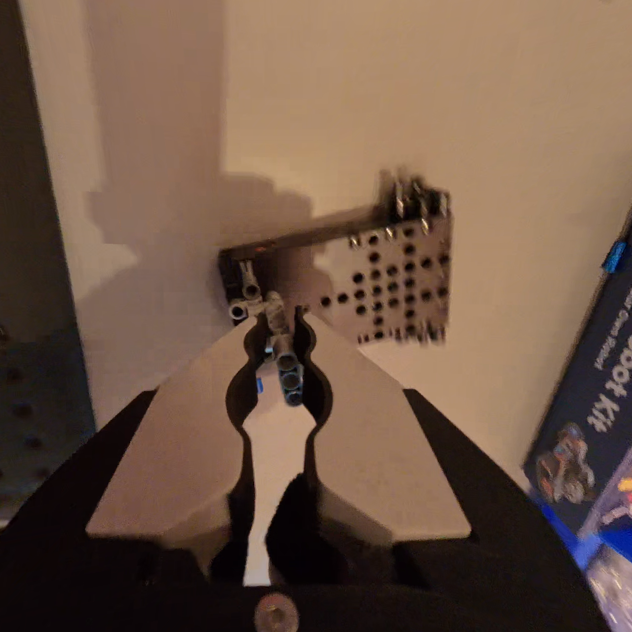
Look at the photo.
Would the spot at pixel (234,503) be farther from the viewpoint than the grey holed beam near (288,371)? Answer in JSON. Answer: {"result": false}
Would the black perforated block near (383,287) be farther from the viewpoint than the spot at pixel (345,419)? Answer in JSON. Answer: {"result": true}
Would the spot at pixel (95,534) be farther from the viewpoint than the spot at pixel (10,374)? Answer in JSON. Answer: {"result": false}
